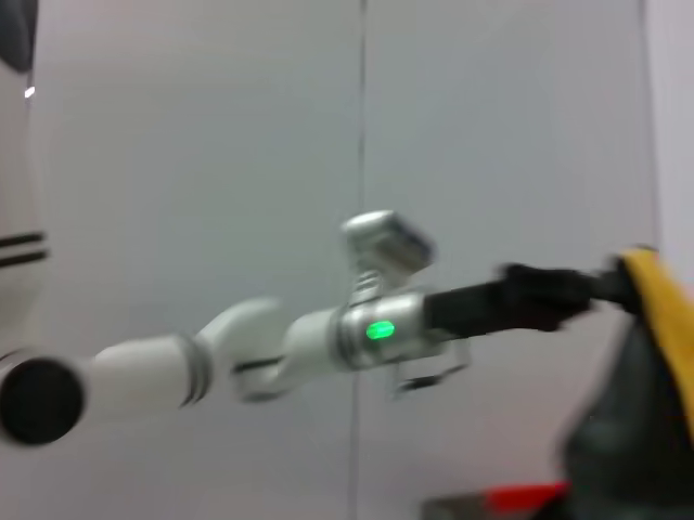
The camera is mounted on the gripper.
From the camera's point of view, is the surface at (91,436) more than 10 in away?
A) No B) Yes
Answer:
B) Yes
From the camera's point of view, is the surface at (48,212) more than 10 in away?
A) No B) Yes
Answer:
B) Yes
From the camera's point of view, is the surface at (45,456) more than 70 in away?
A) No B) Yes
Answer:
A) No
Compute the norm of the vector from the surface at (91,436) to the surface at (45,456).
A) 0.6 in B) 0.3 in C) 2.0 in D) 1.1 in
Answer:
C) 2.0 in
